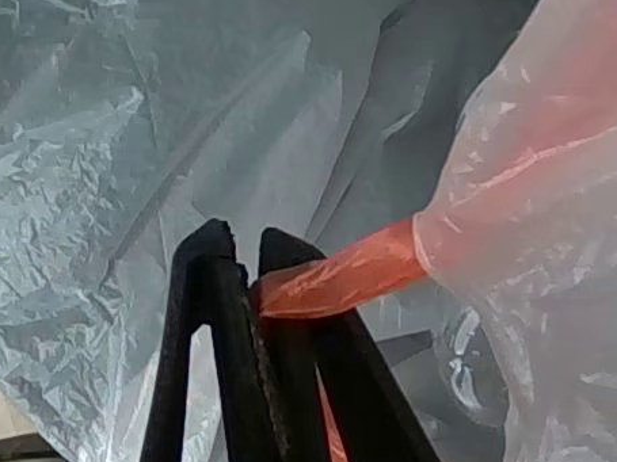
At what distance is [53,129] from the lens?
0.760 feet

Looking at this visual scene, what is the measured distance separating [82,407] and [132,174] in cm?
6.8

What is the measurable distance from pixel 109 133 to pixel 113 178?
1.2 cm

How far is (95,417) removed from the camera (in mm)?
239

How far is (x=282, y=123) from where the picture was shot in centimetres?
26.5

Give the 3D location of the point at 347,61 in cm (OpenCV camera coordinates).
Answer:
(1.1, -5.2, 27.9)

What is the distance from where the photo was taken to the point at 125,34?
9.44 inches

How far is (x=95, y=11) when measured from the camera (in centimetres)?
23.4

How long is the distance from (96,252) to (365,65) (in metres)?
0.105

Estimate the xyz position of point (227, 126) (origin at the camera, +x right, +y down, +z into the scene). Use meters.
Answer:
(-0.025, -0.031, 0.259)

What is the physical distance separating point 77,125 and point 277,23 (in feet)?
0.229

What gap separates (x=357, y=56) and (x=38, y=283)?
122 mm

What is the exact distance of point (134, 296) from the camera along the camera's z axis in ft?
0.792

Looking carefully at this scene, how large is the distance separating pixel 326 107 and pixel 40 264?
0.325ft

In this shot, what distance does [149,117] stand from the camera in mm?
246

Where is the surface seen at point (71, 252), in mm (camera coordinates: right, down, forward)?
(-67, 6, 239)

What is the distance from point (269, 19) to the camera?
265 mm

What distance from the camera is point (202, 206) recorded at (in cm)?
25.4
